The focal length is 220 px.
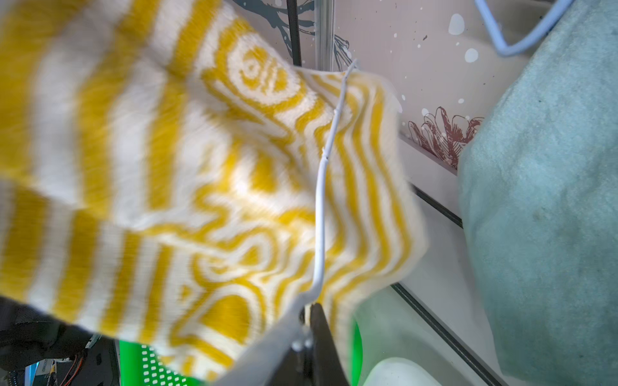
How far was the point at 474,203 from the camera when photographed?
1.055ft

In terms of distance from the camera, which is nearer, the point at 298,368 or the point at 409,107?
the point at 298,368

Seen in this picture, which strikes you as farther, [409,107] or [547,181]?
[409,107]

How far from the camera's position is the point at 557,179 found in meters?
0.221

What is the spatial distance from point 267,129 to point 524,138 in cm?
28.6

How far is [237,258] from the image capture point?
144 millimetres

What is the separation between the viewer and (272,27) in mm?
569

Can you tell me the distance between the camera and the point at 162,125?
0.365 ft

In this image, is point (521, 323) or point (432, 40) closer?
point (521, 323)

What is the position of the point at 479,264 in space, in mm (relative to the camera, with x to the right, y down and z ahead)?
(247, 99, 310)

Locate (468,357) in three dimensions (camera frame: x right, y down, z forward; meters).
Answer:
(0.237, 0.228, 0.317)

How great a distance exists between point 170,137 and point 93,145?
3.1cm

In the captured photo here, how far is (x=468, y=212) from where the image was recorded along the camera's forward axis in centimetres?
33.5

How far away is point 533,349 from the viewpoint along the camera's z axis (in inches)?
9.09

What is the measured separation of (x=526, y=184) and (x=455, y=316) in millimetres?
225

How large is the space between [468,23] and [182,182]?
21.44 inches

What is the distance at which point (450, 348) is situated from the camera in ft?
1.080
